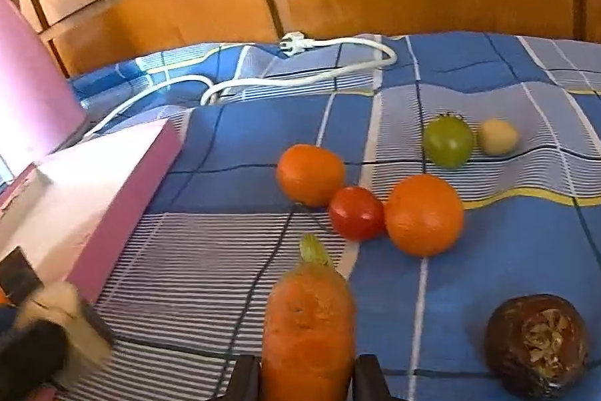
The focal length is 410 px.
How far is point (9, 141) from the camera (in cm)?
38.0
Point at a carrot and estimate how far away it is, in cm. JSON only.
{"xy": [305, 391], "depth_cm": 10.9}
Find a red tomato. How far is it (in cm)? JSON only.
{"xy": [356, 212], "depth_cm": 20.4}
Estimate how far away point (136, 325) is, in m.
0.201
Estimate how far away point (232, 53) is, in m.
0.466
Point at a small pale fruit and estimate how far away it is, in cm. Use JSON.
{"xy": [498, 136], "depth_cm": 23.3}
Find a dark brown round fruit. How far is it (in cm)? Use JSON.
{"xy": [538, 347], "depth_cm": 12.3}
